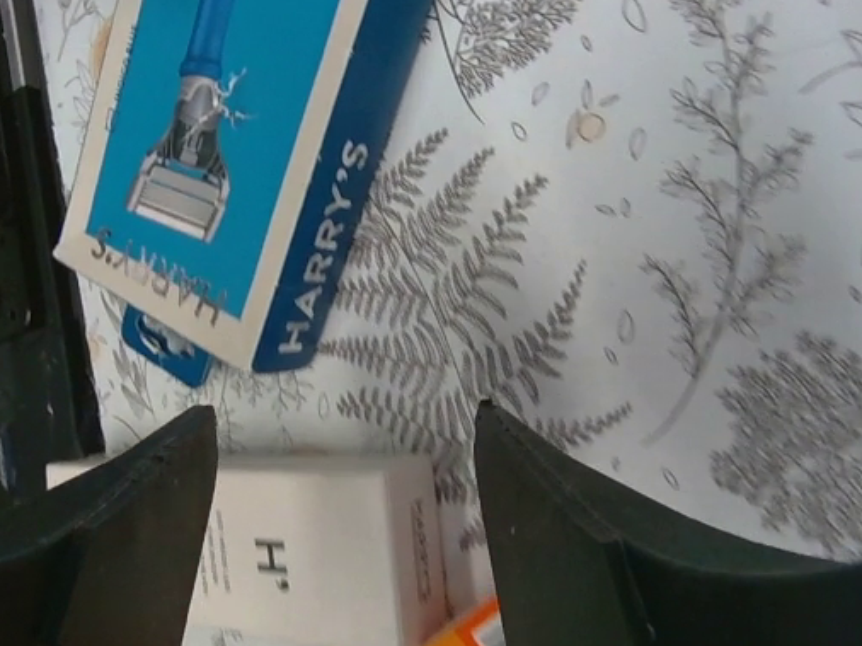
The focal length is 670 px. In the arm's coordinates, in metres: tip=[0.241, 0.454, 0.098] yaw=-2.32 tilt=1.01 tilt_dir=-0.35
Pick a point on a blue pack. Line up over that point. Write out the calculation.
Blue pack: at (266, 36)
Where the gripper would land: (476, 399)
Error right in the picture ≈ -0.056 m
Error up in the picture ≈ 0.117 m
Picture right, in the arm's axes = (cos(yaw), sin(yaw)) = (cos(-2.32), sin(-2.32)) = (-0.681, -0.732)
Picture up, in the arm's axes = (-sin(yaw), cos(yaw)) = (0.732, -0.681)
Move = error right × picture right + error up × picture up = -0.056 × (-0.681, -0.732) + 0.117 × (0.732, -0.681) = (0.124, -0.039) m
Target = tip + move = (0.241, 0.454) + (0.124, -0.039) = (0.365, 0.415) m
Distance to move = √(0.124² + (-0.039)²) = 0.130 m
Lined up before moving (within 0.02 m)? 0.130 ≥ 0.02, so no
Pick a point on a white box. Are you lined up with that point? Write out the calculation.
White box: at (322, 553)
Where the gripper would land: (476, 399)
Error right in the picture ≈ -0.037 m
Error up in the picture ≈ -0.047 m
Picture right, in the arm's axes = (cos(yaw), sin(yaw)) = (cos(-2.32), sin(-2.32)) = (-0.681, -0.732)
Picture up, in the arm's axes = (-sin(yaw), cos(yaw)) = (0.732, -0.681)
Move = error right × picture right + error up × picture up = -0.037 × (-0.681, -0.732) + (-0.047) × (0.732, -0.681) = (-0.009, 0.059) m
Target = tip + move = (0.241, 0.454) + (-0.009, 0.059) = (0.232, 0.513) m
Distance to move = √((-0.009)² + 0.059²) = 0.060 m
Lined up (within 0.02 m)? 0.060 ≥ 0.02, so no
